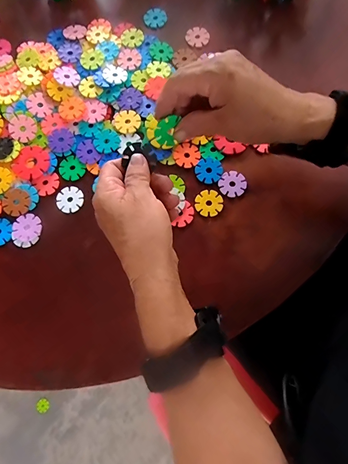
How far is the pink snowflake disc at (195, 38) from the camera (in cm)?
43.2
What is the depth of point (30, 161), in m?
0.377
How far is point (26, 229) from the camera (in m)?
0.358
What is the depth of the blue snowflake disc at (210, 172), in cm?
37.4
